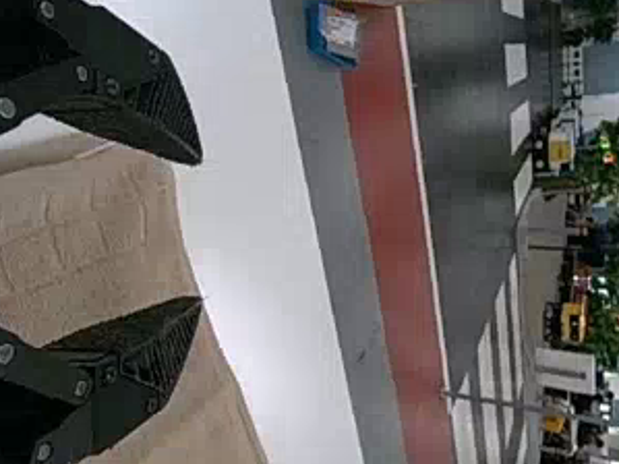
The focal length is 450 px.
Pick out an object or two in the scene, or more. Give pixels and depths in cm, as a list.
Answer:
- towel (77,222): 29.9 cm

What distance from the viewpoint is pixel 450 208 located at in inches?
142.04

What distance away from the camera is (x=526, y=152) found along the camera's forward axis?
7168 millimetres

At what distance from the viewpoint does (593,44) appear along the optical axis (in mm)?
11953

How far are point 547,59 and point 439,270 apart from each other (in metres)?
8.935

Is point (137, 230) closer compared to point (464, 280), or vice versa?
point (137, 230)

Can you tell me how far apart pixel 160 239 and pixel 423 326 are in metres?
2.952

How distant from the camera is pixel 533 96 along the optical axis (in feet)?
25.523

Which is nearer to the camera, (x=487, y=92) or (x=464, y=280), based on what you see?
(x=464, y=280)

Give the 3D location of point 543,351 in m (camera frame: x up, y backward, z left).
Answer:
(-2.018, -7.160, -3.951)

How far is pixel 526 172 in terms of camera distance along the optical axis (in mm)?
7204

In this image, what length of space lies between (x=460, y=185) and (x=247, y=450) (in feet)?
12.453

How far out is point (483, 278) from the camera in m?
4.568

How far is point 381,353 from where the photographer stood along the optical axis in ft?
8.270

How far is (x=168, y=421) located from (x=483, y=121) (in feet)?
15.919

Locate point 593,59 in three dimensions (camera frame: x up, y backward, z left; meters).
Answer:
(5.043, -12.077, -8.236)

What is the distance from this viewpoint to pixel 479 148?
4.472 m

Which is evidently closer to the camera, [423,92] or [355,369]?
[355,369]
